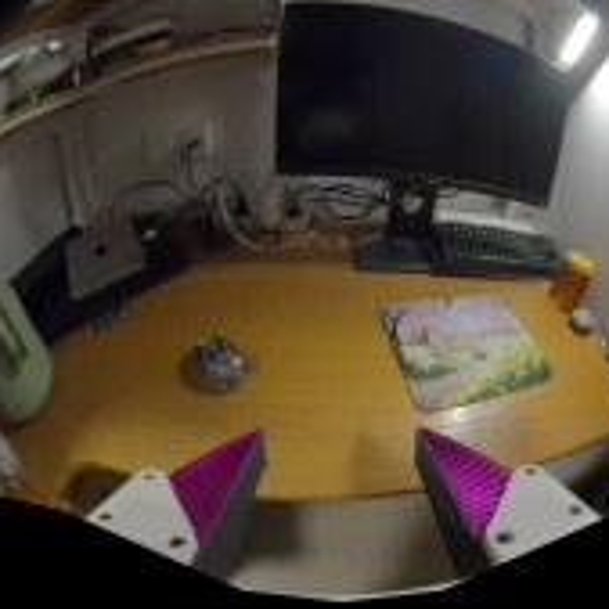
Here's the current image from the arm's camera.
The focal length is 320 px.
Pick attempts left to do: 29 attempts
Question: For my depth test, please say which of the surface at (434, 272) and the surface at (228, 336) is the farther object.
Answer: surface at (434, 272)

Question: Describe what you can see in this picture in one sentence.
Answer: A wooden desk holds a switched-off monitor, a keyboard, a mat with a flowery landscape on it and a few small items, with cables along the wall behind and two purple-lined gripper fingers in front.

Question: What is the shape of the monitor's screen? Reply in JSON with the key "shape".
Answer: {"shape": "rectangular"}

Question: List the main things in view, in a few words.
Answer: Monitor, keyboard, printed mat, cables, orange container, desk, gripper fingers

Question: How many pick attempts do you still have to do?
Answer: I still have 29 attempts left to do.

Question: Depth of the dark monitor at (419, 95) from the viewer? Measure in millimeters. Digits only.
Answer: 407

